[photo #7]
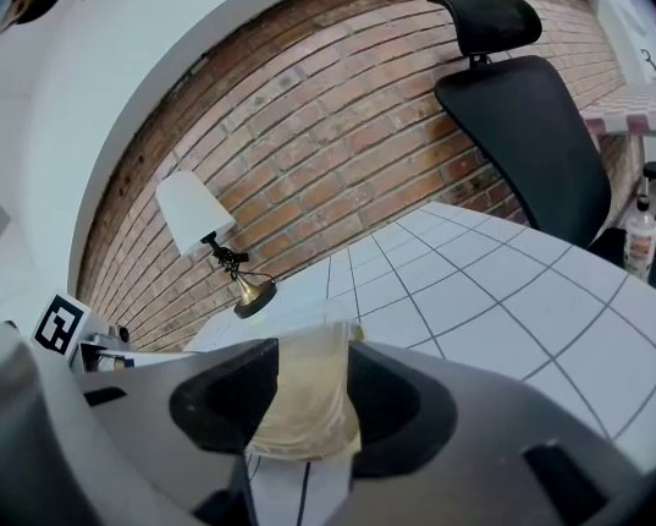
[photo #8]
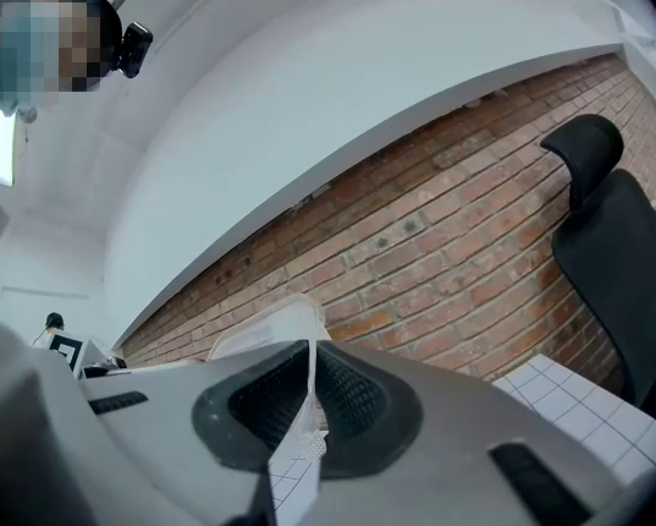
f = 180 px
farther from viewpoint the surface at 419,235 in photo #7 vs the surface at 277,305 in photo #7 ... surface at 277,305 in photo #7
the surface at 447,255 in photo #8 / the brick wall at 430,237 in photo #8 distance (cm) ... 6
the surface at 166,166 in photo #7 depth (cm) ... 42
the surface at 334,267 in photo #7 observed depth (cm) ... 41
